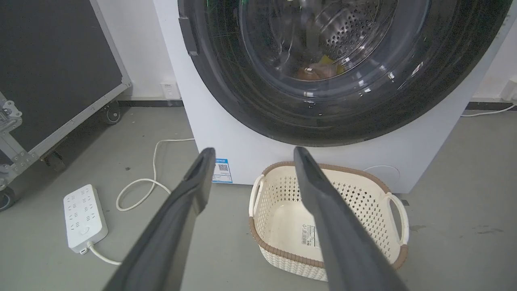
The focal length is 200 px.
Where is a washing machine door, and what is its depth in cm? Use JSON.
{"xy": [250, 109], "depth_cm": 41.5}
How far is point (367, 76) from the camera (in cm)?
39.4
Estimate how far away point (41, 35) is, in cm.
64.8
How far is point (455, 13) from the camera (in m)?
0.273
